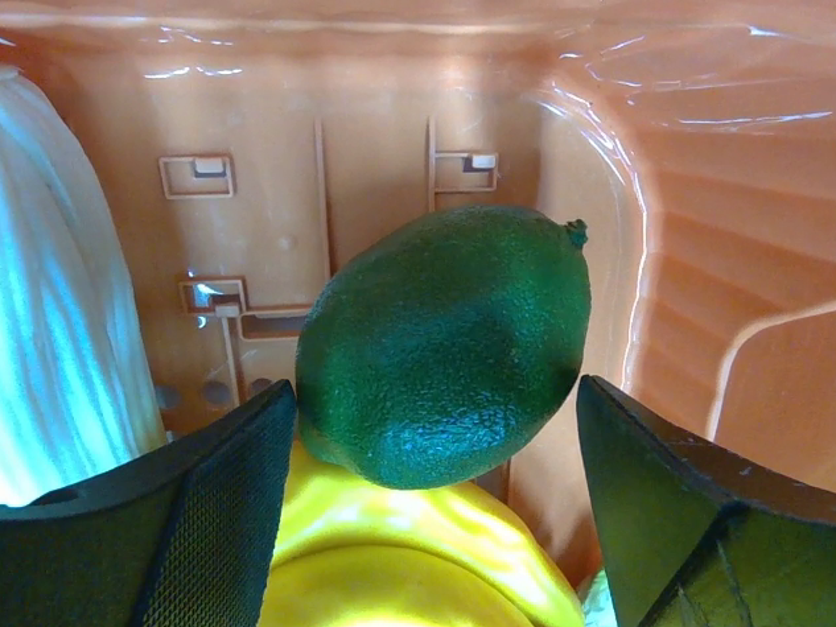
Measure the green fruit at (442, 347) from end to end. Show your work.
Actual span ≈ 6.8 cm
Edges: (299, 347), (583, 347)
Apparent span = 583 - 299 = 284 px
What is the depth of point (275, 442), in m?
0.127
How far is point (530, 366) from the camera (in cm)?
12.5
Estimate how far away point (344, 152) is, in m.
0.162
